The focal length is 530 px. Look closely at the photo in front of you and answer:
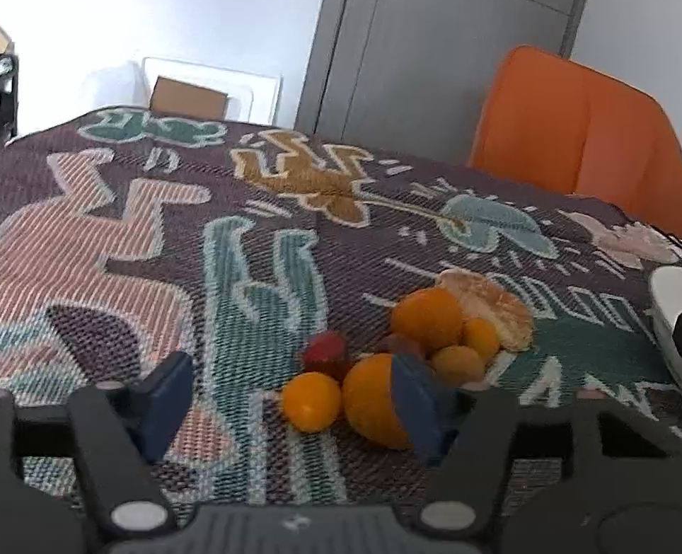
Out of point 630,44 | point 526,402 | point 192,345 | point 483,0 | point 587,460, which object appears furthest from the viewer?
point 483,0

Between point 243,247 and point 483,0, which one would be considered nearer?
point 243,247

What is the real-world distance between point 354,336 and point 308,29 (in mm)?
1509

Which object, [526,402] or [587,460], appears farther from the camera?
[526,402]

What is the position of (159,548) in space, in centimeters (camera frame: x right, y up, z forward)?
(-2.0, -3.2, 5.3)

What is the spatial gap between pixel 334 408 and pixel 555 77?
0.788 m

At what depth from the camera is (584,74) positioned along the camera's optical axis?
822 mm

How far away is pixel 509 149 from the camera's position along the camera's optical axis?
29.81 inches

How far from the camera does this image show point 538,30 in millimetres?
1594

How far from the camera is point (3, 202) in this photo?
281 mm

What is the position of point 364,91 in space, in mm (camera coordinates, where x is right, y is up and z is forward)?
(84, 608, 1664)

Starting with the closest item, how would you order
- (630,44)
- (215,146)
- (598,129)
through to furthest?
(215,146)
(598,129)
(630,44)

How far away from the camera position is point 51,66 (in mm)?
1488

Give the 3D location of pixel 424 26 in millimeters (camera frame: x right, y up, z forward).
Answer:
(284, 806, 1562)

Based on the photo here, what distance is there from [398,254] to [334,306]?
8.5 cm

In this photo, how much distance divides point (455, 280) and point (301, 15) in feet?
4.792

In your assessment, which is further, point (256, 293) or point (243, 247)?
point (243, 247)

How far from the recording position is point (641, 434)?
0.080 m

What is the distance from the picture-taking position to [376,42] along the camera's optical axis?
1578 millimetres

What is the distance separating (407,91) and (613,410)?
1721 millimetres

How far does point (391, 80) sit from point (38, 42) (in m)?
1.218

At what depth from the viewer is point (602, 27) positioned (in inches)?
57.03

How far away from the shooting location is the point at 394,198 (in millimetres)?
426
